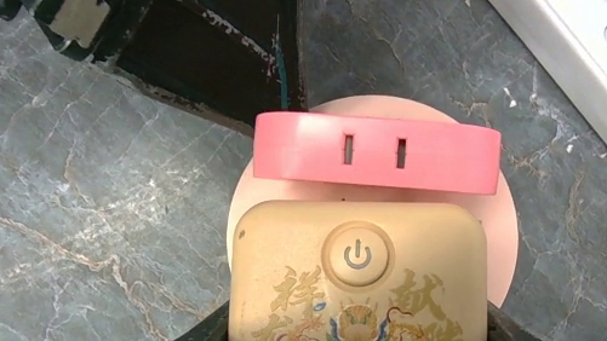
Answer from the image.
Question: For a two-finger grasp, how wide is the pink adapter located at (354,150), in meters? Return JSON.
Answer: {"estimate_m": 0.016}

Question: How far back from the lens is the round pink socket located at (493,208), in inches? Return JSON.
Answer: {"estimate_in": 7.5}

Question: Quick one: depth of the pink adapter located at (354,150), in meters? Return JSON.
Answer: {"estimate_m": 0.122}

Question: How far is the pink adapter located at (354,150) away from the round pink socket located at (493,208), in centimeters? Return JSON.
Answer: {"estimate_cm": 8.5}

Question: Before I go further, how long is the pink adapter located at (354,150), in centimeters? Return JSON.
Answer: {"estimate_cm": 5.9}

